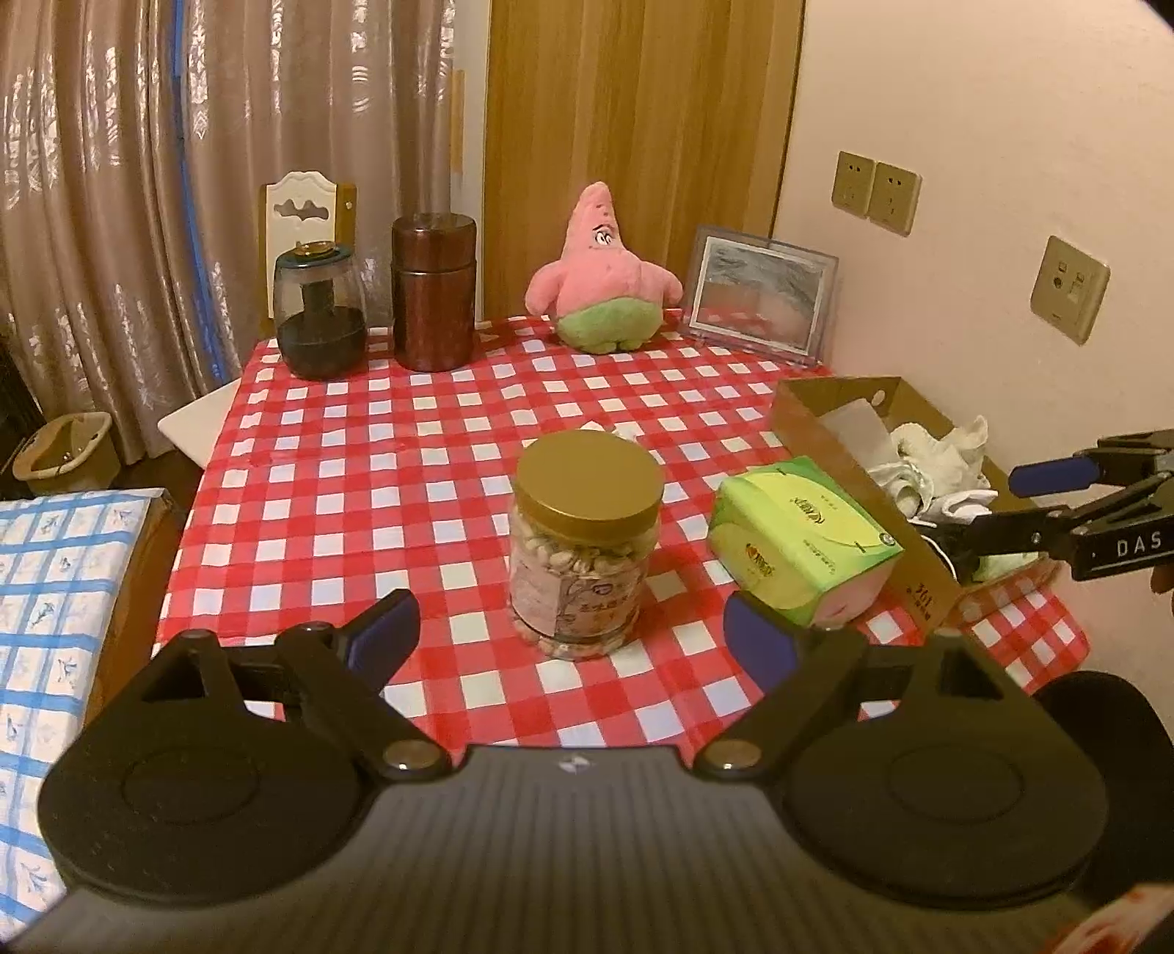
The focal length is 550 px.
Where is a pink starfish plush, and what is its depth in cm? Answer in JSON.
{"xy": [605, 299], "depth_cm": 70.2}
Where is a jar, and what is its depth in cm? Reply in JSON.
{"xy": [585, 514], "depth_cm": 30.9}
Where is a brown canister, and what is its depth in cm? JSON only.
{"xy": [434, 246], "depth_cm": 60.9}
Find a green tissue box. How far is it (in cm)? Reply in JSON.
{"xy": [789, 534], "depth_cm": 37.3}
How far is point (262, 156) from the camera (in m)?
1.201
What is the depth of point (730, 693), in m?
0.357
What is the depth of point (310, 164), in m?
1.276
